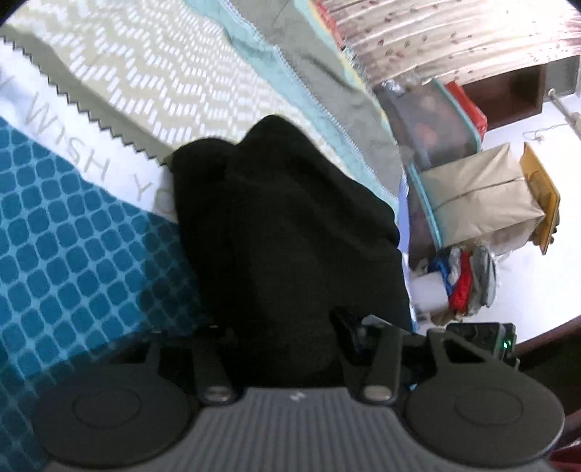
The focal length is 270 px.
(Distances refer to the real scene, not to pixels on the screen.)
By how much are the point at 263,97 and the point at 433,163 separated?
976mm

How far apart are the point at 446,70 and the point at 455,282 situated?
1147mm

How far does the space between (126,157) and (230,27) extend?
0.329 meters

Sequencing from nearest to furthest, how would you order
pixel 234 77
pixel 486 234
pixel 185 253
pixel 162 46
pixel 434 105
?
pixel 185 253
pixel 162 46
pixel 234 77
pixel 486 234
pixel 434 105

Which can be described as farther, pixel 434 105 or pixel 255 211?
pixel 434 105

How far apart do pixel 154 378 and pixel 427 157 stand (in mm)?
1245

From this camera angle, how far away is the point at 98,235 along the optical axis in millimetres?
101

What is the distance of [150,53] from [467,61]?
5.250ft

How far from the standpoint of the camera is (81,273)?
8.9 cm

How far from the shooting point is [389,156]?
77.8 cm

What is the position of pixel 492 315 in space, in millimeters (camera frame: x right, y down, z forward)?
(1253, 427, 1380)

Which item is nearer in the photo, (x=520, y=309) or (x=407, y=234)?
(x=407, y=234)

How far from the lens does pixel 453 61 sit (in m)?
1.012

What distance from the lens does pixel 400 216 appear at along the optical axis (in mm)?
846

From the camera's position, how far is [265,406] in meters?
0.058

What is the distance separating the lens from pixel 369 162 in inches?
27.18

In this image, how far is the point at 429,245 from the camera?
0.885m

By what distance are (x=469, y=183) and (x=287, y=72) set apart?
2.560 ft

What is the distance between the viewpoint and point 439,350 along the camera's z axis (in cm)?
7.8

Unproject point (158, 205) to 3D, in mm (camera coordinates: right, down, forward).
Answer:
(-79, -25, 139)

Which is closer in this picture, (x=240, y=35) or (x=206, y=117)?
(x=206, y=117)

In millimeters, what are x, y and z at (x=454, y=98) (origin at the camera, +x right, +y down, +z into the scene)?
(829, -795, 1092)

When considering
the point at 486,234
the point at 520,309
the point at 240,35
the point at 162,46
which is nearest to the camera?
the point at 162,46
